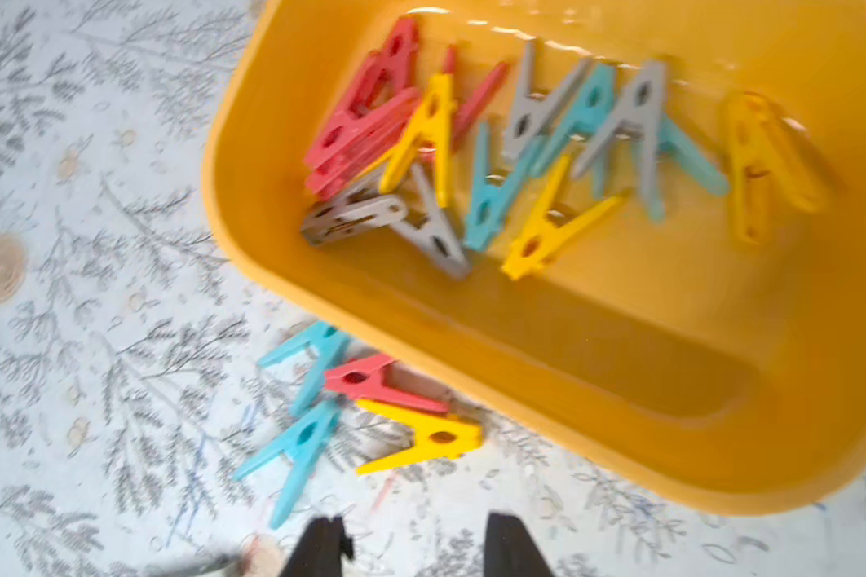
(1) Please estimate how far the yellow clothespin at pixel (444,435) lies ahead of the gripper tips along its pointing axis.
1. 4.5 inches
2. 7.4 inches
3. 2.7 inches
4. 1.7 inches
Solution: 1
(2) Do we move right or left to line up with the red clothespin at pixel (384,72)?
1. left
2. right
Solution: 1
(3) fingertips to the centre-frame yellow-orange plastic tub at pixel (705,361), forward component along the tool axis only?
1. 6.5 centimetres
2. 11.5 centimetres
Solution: 2
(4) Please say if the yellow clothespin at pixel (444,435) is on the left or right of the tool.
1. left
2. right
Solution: 2
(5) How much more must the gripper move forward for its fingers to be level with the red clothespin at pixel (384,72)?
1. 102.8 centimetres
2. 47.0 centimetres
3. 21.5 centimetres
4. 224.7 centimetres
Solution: 3
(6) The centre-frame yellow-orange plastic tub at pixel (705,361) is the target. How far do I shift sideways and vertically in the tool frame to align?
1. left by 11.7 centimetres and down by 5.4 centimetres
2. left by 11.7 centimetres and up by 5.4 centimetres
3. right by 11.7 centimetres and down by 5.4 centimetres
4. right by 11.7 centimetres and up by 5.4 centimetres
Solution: 3
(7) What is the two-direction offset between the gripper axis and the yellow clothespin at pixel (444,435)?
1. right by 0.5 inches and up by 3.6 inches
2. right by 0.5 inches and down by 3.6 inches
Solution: 2
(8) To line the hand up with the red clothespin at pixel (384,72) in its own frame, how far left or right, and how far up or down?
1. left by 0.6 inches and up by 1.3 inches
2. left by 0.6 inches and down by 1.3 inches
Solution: 1
